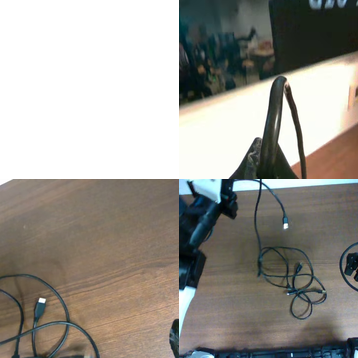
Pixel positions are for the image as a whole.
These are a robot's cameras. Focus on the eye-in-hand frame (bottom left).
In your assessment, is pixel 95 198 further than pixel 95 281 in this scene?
Yes

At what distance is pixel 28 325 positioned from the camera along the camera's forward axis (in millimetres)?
389

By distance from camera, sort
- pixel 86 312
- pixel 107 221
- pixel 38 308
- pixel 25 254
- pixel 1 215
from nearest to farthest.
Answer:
pixel 86 312 < pixel 38 308 < pixel 107 221 < pixel 25 254 < pixel 1 215

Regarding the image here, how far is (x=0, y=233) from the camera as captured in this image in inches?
19.34

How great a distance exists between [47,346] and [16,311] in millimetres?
107

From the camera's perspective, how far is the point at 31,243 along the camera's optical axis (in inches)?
17.88

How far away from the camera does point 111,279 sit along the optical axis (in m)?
0.375

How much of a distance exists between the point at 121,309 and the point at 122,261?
0.325ft

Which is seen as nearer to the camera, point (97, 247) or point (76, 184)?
point (97, 247)

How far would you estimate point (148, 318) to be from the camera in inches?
13.20

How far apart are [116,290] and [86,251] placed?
4.40 inches

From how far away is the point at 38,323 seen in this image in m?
0.384

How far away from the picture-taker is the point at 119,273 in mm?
374

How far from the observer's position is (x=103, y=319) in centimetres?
35.4

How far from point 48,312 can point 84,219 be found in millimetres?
234

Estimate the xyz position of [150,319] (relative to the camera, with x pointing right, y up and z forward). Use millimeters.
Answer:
(112, -94, 334)

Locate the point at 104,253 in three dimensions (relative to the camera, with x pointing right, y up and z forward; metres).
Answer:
(0.032, 0.033, 0.396)

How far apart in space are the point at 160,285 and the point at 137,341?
113 mm

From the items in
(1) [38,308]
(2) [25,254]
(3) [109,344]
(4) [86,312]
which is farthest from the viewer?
(2) [25,254]

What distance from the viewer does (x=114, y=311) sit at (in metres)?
0.353

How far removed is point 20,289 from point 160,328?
313 millimetres

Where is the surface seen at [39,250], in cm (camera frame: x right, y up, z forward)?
(-12.5, 4.5, 44.1)

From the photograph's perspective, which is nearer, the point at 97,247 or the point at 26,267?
the point at 97,247
